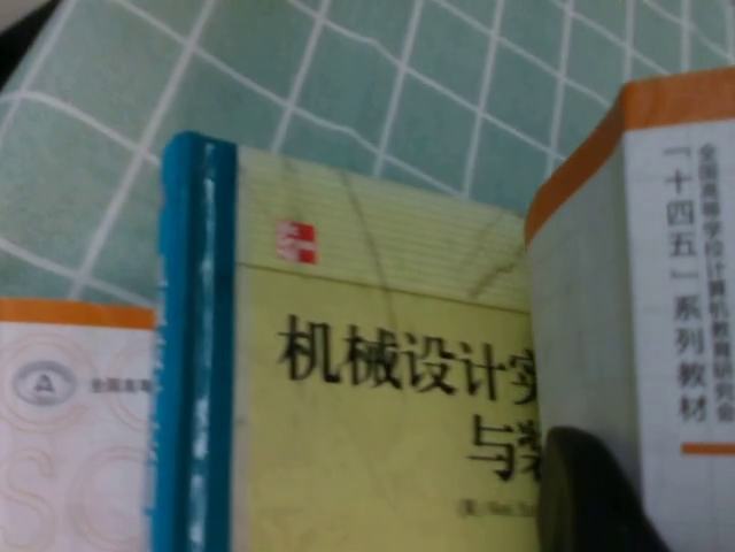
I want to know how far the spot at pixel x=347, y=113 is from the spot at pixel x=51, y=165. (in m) I get 0.118 m.
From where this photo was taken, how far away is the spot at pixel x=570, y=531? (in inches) It's about 3.3 in away.
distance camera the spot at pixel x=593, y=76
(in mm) It's roughly 375 mm from the lens.
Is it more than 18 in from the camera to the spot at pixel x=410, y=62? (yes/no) No.
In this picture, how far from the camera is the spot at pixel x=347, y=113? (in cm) Maybe 28.7 cm.
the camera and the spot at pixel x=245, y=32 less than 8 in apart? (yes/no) No.
